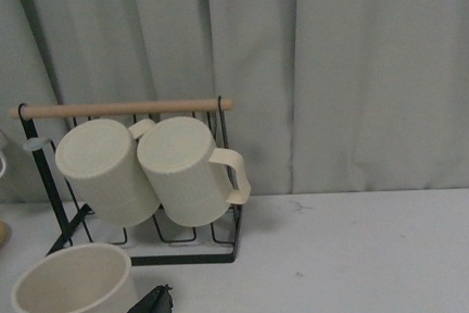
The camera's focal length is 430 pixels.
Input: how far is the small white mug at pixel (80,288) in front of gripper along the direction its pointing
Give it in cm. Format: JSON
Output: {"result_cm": 22.9}
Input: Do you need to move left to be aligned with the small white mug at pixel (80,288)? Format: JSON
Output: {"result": true}
